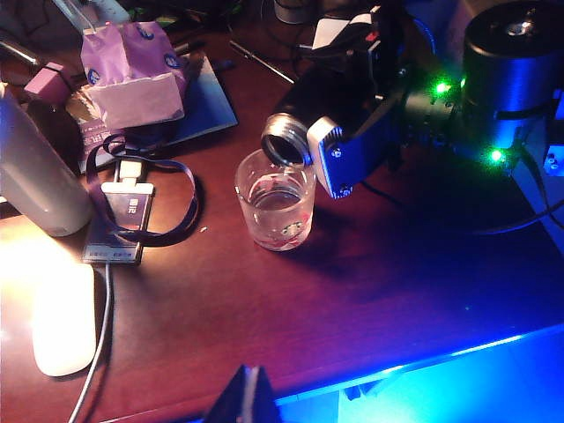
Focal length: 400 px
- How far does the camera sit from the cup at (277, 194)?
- 17.4 inches
